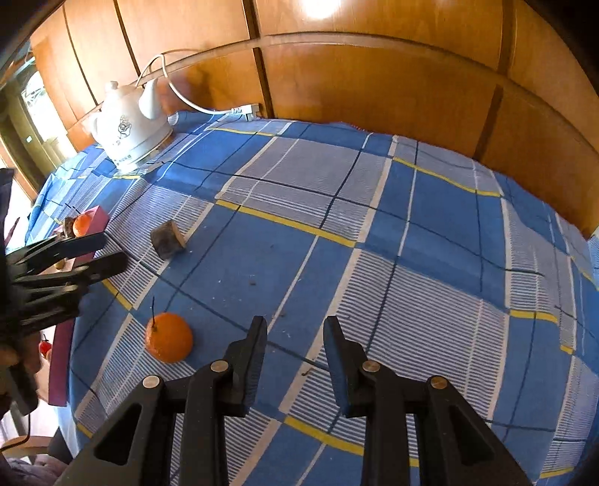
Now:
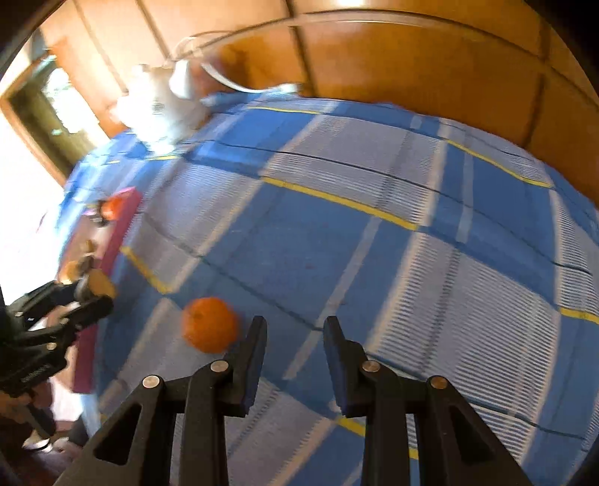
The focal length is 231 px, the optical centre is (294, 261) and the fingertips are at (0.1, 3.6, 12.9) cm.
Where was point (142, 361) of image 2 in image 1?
[112, 373]
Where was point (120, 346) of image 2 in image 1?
[90, 358]
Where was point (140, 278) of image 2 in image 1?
[107, 294]
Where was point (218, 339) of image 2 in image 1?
[179, 351]
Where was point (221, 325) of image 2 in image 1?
[181, 339]
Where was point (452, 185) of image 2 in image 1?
[395, 203]
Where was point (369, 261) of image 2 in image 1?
[310, 277]
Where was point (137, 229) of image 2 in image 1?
[104, 248]
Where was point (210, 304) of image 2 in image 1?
[171, 319]
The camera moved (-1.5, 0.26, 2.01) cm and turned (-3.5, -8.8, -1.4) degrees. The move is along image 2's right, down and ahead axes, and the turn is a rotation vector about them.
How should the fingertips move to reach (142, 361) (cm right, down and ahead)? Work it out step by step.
In image 1: (112, 373)
Lens distortion: too large to triangulate
Depth ~ 16.5 cm
Right of the camera ~ -14.2 cm
Down from the camera ~ 9.4 cm
From the fingertips = (right, down, depth) - fingertips = (-14.2, 9.4, 16.5) - (0.1, 3.6, 12.9) = (-14.3, 5.8, 3.6) cm
Between the fingers? no
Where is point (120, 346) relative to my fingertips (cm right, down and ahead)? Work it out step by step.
In image 1: (90, 358)
Lens distortion: too large to triangulate
Depth ~ 17.3 cm
Right of the camera ~ -17.8 cm
Down from the camera ~ 8.7 cm
From the fingertips = (right, down, depth) - fingertips = (-17.8, 8.7, 17.3) - (0.1, 3.6, 12.9) = (-17.9, 5.1, 4.4) cm
Between the fingers? no
